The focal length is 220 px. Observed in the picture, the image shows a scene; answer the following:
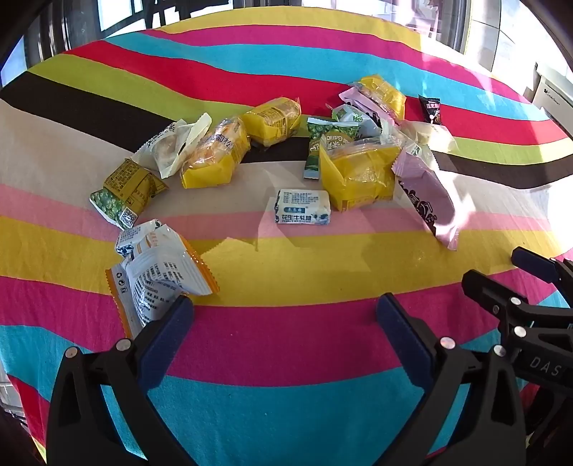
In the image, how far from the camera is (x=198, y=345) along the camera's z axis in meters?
0.100

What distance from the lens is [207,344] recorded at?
101mm

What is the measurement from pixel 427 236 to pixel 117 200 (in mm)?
232

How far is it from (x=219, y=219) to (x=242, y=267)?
0.042 meters

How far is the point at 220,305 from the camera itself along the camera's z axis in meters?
0.114

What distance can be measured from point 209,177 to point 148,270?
0.288 ft

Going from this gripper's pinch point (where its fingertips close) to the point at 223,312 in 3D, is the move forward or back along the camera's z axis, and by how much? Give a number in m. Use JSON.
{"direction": "back", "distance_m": 0.019}

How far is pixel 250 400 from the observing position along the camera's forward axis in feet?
0.276

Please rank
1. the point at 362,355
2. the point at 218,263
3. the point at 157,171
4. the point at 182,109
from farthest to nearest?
the point at 182,109
the point at 157,171
the point at 218,263
the point at 362,355

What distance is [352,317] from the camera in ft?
0.360

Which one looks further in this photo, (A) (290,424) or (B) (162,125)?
(B) (162,125)

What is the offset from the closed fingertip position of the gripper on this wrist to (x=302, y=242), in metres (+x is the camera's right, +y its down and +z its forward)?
(0.011, -0.031, 0.008)

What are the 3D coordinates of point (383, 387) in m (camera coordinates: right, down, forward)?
(0.050, 0.077, 0.085)

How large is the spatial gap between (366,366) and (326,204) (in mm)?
99

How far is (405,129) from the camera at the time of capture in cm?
22.8

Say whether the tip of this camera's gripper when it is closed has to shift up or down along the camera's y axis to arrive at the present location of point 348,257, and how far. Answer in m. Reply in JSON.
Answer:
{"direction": "up", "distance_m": 0.022}

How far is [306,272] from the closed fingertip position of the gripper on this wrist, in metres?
0.019

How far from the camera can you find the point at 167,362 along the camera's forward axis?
7.2 centimetres

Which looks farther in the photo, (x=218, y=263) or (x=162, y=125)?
(x=162, y=125)

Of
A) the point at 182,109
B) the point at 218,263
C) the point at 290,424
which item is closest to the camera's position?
the point at 290,424

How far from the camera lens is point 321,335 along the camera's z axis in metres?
0.104

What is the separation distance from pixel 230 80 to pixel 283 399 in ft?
1.016

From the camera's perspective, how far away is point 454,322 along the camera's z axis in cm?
10.1

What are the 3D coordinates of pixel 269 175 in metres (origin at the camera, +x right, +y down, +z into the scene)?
(-0.013, -0.051, 0.178)

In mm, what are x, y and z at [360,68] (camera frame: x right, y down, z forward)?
(107, -241, 238)

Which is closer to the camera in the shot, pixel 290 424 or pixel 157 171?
pixel 290 424

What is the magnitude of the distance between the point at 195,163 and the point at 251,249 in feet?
0.250
